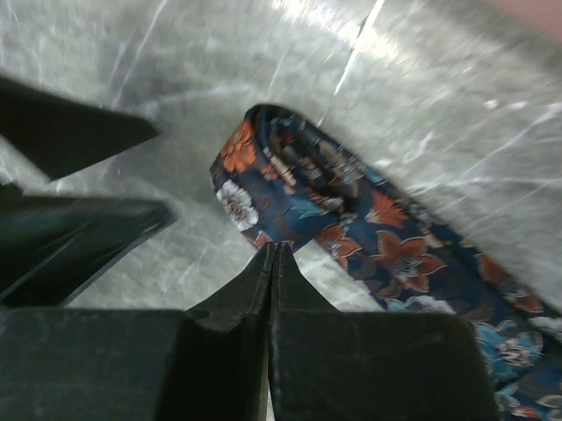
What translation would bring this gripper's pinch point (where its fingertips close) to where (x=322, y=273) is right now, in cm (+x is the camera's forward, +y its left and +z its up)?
(6.9, -2.7, -2.2)

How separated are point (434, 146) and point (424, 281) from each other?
0.069 metres

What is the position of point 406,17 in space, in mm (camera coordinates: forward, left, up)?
(162, -56, 91)

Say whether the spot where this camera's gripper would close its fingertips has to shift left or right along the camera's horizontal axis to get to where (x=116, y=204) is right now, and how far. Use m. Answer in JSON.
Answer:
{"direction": "left", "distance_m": 0.073}

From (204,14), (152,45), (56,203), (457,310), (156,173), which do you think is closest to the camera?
(56,203)

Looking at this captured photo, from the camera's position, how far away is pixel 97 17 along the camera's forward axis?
233mm

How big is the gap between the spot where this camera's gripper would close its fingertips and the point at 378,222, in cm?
6.4

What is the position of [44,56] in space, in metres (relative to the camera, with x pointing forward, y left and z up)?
(0.263, 0.188, 0.117)

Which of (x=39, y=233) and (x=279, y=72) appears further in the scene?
(x=279, y=72)

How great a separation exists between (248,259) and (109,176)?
13.3 centimetres

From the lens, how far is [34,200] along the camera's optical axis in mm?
139

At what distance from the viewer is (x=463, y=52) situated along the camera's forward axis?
0.514ft

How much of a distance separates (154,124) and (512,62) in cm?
21.1

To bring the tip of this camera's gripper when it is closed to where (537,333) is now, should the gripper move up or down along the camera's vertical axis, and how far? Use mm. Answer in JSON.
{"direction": "down", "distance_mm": 43}

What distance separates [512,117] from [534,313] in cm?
9.6

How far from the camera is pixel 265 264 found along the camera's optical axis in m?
0.116

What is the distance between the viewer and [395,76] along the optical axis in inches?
6.72

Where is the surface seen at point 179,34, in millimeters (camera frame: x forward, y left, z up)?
(212, 67, 108)

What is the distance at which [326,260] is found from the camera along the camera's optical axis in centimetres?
21.4

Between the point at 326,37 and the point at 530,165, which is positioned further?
the point at 326,37

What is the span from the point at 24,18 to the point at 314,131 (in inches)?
9.83

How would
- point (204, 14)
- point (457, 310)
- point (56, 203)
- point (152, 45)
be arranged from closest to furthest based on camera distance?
point (56, 203)
point (457, 310)
point (204, 14)
point (152, 45)

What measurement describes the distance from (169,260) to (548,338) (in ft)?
0.803

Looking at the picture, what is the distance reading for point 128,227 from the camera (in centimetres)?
16.6

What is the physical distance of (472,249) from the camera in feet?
0.569

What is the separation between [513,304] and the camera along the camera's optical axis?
0.171 metres

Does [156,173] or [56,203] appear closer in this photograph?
[56,203]
